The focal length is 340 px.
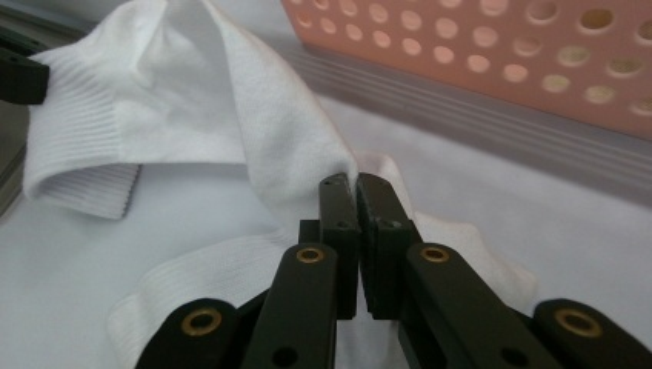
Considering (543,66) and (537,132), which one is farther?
(537,132)

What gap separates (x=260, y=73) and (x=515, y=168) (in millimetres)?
113

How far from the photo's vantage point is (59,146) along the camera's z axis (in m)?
0.16

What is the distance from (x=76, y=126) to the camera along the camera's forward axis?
159mm

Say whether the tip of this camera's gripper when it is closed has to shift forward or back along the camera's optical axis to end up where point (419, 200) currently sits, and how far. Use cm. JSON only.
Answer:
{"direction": "forward", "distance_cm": 3.6}

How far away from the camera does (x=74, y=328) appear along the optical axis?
16.5 cm

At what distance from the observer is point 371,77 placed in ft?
0.59

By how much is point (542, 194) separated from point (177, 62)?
16.6cm

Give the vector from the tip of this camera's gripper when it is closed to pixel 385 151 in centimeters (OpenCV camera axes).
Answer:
(2.0, -2.2, 4.9)

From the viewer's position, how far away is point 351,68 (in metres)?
0.18

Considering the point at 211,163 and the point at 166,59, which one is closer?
the point at 166,59

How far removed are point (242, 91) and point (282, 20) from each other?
4.82 inches

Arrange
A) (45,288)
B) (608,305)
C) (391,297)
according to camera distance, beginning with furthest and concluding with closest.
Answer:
(45,288), (608,305), (391,297)

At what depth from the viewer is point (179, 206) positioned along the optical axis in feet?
0.58

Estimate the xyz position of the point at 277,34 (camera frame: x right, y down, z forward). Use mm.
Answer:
(-30, -93, 207)

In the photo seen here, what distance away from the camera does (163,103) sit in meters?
0.16

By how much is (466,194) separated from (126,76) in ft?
0.55

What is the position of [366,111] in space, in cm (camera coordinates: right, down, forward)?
(2.1, -3.7, 17.2)

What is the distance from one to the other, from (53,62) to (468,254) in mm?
197

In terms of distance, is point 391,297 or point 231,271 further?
point 231,271

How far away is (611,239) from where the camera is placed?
126mm

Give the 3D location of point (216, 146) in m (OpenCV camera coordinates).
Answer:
(-0.054, -0.019, 0.167)

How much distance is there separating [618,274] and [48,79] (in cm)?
25.4

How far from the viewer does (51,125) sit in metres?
0.16

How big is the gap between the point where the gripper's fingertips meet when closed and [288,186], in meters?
0.03

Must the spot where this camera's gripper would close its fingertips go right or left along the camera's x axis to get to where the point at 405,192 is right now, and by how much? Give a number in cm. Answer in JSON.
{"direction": "right", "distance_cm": 2.2}

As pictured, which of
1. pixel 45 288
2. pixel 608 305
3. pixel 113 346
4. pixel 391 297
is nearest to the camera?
pixel 391 297
